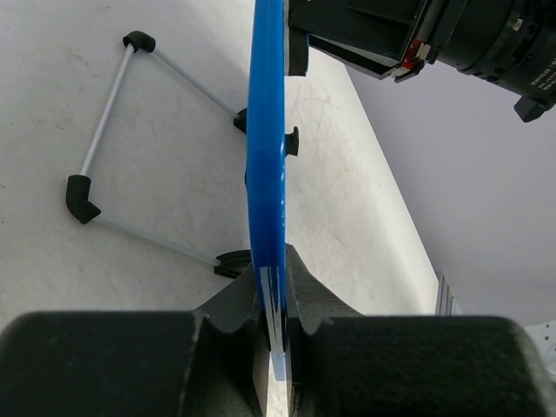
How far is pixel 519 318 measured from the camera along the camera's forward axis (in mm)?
777

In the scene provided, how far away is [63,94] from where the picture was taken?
18.9 centimetres

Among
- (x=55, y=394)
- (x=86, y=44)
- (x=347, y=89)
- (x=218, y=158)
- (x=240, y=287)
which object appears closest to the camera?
(x=55, y=394)

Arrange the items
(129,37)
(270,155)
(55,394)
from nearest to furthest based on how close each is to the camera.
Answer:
(55,394) → (270,155) → (129,37)

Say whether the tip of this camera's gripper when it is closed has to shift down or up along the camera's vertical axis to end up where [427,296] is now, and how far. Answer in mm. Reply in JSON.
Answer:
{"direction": "down", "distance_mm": 145}

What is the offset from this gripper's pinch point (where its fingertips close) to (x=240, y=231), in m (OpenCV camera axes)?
(-0.031, -0.003, 0.125)

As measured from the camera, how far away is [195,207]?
243mm

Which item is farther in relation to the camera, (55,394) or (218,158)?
(218,158)

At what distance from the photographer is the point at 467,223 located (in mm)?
762

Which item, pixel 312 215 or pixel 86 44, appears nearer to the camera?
pixel 86 44

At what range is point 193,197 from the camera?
0.800 feet

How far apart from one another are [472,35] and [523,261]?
0.684 metres

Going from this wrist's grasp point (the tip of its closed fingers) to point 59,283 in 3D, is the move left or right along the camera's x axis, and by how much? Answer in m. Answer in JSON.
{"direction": "left", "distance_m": 0.102}

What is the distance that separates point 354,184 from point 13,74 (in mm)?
436

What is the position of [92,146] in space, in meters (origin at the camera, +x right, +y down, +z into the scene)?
(-0.107, -0.039, 0.193)

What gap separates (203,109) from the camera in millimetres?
286

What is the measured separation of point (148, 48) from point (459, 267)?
0.798 m

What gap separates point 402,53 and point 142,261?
8.29 inches

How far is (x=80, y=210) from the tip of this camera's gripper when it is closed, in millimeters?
104

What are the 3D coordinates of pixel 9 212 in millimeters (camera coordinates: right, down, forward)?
(-122, -1, 152)

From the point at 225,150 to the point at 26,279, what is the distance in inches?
6.98

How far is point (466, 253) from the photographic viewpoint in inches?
30.87

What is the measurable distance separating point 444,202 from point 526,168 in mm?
168

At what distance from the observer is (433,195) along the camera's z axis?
77.5 cm

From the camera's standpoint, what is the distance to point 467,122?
2.307 feet

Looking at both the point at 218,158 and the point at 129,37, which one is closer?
the point at 129,37

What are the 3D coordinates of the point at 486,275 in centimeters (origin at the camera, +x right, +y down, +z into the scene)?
(47.7, 14.2, 77.9)
